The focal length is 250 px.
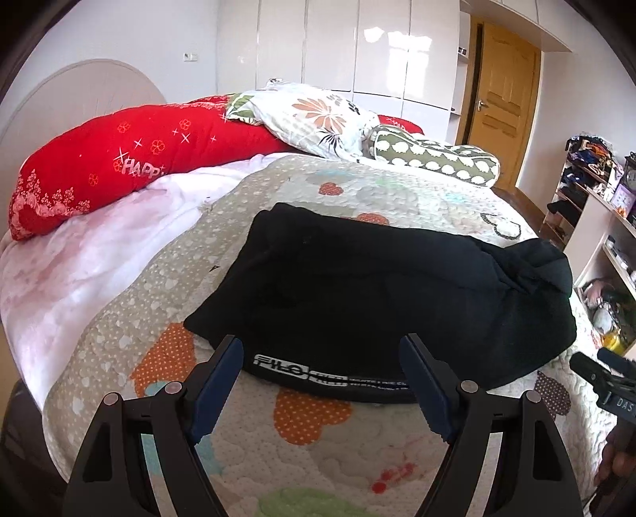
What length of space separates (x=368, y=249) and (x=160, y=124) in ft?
2.02

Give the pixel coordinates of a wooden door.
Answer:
[501, 100]

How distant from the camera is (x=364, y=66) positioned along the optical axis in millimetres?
1410

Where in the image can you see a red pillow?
[119, 159]

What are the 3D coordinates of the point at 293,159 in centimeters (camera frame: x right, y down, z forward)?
(-7.4, -31.8, 63.4)

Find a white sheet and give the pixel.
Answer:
(80,271)

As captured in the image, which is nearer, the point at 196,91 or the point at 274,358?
the point at 274,358

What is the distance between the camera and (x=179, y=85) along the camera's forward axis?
3.628 feet

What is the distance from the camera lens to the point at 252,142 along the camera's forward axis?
0.62 metres

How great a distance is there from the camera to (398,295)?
0.854 ft

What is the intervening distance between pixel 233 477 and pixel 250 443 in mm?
33

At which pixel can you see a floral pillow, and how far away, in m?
(318, 115), 0.613 m

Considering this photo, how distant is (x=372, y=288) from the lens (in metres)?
0.27

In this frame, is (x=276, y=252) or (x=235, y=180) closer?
(x=276, y=252)

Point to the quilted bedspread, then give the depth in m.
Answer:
[167, 278], 0.276 m

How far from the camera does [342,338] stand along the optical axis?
22.2 centimetres

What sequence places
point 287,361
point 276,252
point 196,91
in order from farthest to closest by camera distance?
1. point 196,91
2. point 276,252
3. point 287,361

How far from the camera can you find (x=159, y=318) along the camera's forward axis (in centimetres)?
23.0

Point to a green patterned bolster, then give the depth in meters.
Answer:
(433,159), 0.607 meters

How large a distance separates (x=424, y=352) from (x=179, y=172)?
2.313ft

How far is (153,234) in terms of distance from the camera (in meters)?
0.35

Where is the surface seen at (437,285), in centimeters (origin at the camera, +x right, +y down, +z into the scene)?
(13.9, 1.4, 26.7)

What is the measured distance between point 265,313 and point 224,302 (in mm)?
43
